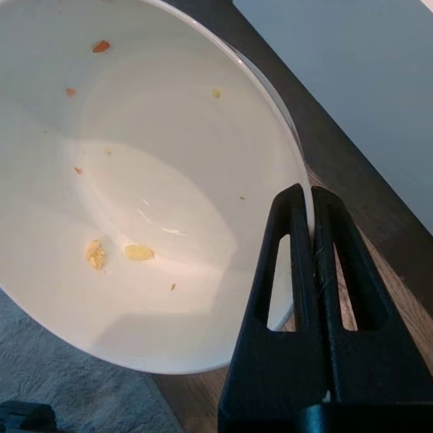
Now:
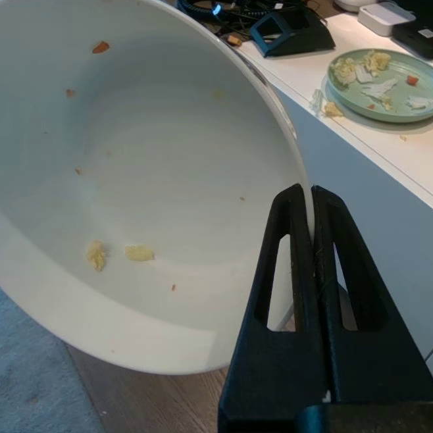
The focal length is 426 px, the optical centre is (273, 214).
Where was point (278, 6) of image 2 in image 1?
out of view
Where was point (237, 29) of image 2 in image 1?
out of view
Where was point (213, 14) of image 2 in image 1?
out of view
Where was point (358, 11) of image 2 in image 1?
out of view
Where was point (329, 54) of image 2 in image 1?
out of view
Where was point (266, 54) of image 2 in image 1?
out of view
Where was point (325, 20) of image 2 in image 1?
out of view
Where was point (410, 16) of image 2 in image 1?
out of view
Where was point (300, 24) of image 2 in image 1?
out of view
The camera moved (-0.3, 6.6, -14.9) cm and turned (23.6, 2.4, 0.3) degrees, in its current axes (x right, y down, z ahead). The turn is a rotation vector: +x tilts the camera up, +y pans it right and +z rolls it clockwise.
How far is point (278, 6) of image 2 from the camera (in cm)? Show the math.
Same point in image 1: out of view, so can't triangulate
Estimated depth ≈ 83.0 cm
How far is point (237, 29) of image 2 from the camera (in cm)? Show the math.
Same point in image 1: out of view, so can't triangulate
Estimated depth ≈ 79.9 cm
